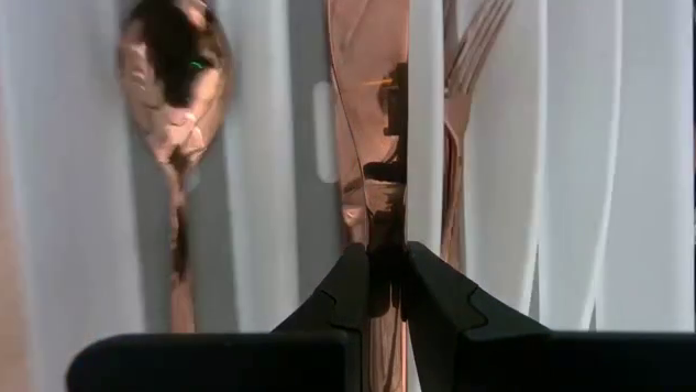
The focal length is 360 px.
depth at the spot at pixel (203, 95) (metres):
0.113
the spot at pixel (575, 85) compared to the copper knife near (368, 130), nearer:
copper knife near (368, 130)
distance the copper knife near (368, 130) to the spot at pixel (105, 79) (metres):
0.090
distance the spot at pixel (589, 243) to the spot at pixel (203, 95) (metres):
0.215
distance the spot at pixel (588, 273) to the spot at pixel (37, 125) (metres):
0.266
